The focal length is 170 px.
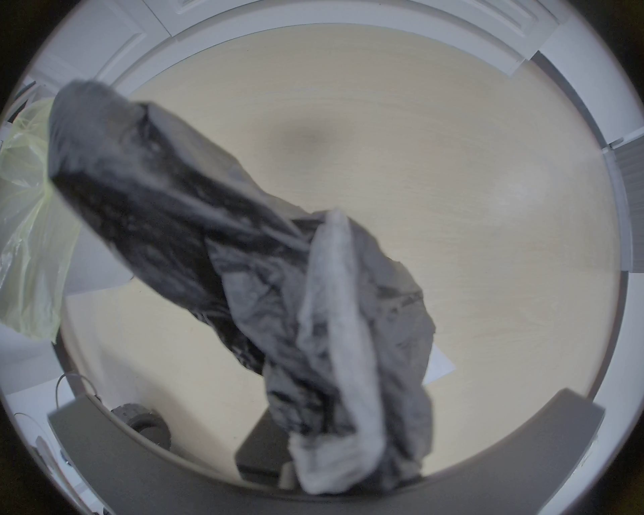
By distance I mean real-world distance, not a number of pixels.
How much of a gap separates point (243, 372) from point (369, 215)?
0.229 metres

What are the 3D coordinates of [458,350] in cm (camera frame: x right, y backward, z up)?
(16.4, -16.0, -11.1)

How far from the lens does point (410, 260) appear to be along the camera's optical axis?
0.167 meters

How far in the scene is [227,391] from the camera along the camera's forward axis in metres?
0.174

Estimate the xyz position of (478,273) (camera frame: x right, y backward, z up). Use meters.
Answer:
(0.183, -0.162, -0.018)

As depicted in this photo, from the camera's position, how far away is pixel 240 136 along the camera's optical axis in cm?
18.2

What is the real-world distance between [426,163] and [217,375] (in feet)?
1.196

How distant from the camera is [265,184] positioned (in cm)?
17.8

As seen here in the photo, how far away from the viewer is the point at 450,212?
165mm

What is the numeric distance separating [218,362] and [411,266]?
251 mm

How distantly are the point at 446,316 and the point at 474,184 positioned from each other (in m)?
0.164

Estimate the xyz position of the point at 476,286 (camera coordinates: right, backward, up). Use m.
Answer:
(0.181, -0.161, -0.033)

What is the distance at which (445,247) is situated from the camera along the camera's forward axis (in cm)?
16.5

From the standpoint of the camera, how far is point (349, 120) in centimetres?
17.4

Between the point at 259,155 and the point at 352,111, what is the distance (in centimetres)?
12.6

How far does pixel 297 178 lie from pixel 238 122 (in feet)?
0.425

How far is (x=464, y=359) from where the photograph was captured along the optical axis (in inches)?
6.28

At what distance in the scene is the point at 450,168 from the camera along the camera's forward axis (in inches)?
6.54
